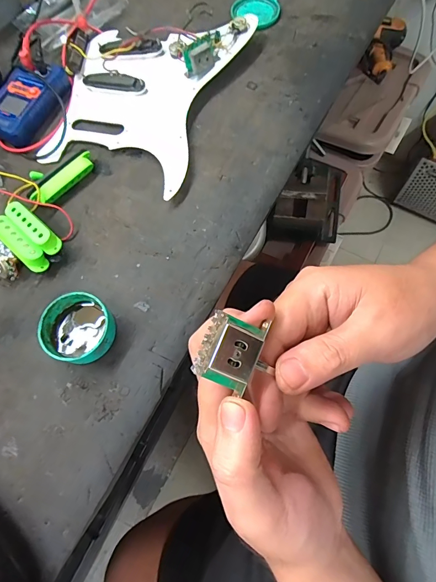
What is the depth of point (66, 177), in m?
0.362
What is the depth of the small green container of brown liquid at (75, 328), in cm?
31.2
